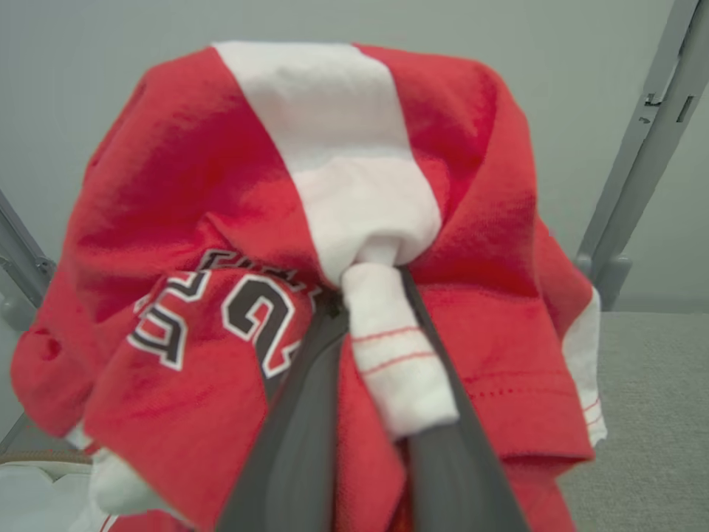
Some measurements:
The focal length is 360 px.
Give me the depth of the surface at (610,496). Tell me briefly. Answer: Approximately 8.5 inches.
Depth estimate for the surface at (661,84), please. Answer in a sentence. Answer: I'd say 16.3 inches.
Determine whether the surface at (643,190) or the surface at (631,55) is closer to the camera. Tell me briefly. Answer: The surface at (631,55), by the look of it.
Work out how far the surface at (694,456) is from the camera's viewpoint. Tell me briefly. Answer: Looks like 9.0 inches.
What's the distance from my viewpoint to the surface at (40,120)? Tell me briefly. Answer: 19.4 inches, roughly.
From the surface at (643,190), how far is the surface at (631,55)? Tell me briefly. Answer: Estimated: 7.9 inches.
Need depth of the surface at (12,195) from the camera. Answer in a sentence. Answer: The depth is 23.1 inches.
